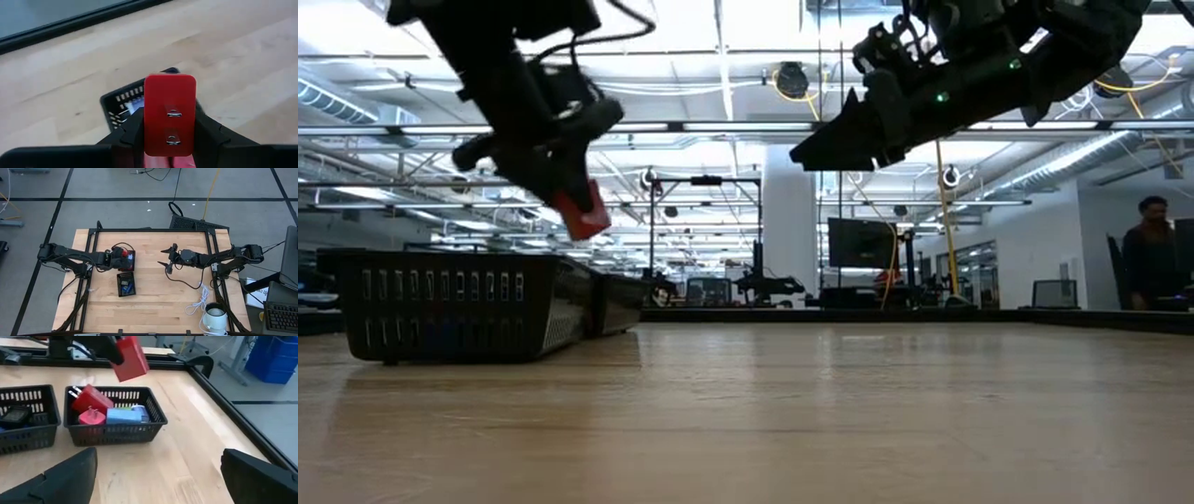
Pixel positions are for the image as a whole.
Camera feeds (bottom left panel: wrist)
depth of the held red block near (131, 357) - 0.279 m
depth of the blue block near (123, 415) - 0.327 m
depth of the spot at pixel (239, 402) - 2.333 m
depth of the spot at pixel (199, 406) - 0.478 m
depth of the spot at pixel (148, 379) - 0.538 m
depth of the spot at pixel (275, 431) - 1.985 m
